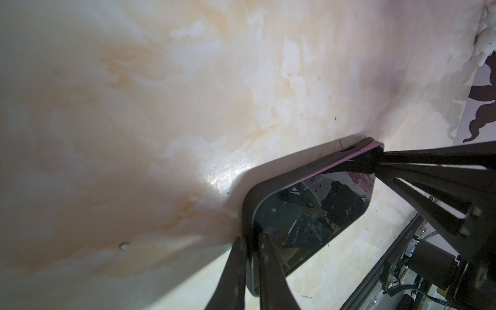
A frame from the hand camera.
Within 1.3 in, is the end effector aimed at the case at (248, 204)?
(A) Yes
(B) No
(A) Yes

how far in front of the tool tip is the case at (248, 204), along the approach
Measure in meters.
0.009 m.

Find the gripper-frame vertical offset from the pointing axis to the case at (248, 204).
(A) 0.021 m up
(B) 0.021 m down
(A) 0.021 m up

